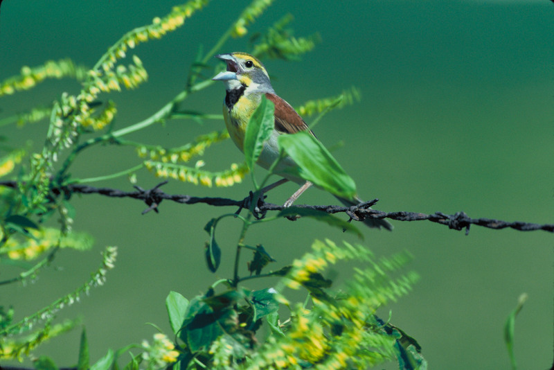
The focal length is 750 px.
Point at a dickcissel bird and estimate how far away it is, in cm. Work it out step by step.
Position in the image: (287, 120)
Endpoints: (216, 56), (388, 229)
Apparent span = sqrt((388 - 216)^2 + (229 - 56)^2) = 244 px
Real span: about 15.7 cm
Depth = focal length * real span / apparent span = 750 * 15.7 / 244 = 48.3 cm
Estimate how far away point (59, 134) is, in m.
0.31
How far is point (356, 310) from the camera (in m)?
0.20
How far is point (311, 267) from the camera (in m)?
0.20
